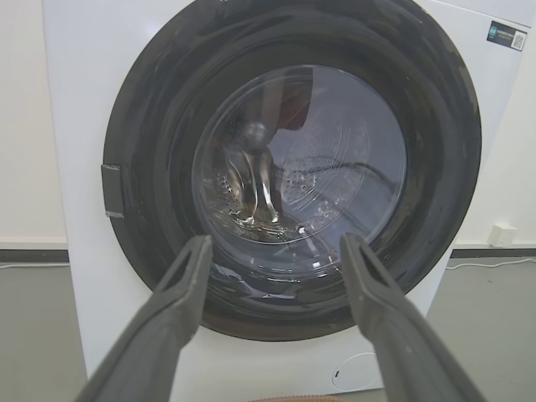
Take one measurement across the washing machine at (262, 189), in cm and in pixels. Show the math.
True span ≈ 53.6 cm
Endpoints: (61, 189), (473, 189)
Apparent span = 473 - 61 = 412 px
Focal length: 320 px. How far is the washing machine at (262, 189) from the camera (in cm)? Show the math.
Distance = focal length × true span / apparent span = 320 × 53.6 / 412 = 41.6 cm
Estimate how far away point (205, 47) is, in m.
0.326
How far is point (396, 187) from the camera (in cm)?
46.9
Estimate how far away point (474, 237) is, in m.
1.138
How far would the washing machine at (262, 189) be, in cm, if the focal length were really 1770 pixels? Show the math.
Distance = focal length × true span / apparent span = 1770 × 53.6 / 412 = 230.3 cm
